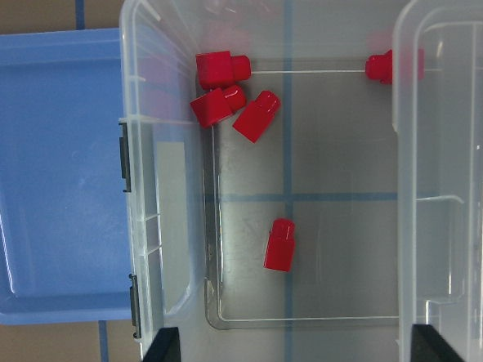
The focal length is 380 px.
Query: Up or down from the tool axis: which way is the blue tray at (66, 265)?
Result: down
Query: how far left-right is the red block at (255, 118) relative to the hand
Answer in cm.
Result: left: 2.4
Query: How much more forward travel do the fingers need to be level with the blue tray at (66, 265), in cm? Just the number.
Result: 30.3
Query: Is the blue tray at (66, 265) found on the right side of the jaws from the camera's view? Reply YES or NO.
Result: NO.
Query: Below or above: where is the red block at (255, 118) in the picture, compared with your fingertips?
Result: Above.
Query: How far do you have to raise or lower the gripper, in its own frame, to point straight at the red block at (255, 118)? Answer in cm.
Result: up: 11.4
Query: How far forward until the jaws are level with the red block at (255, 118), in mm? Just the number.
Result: 265
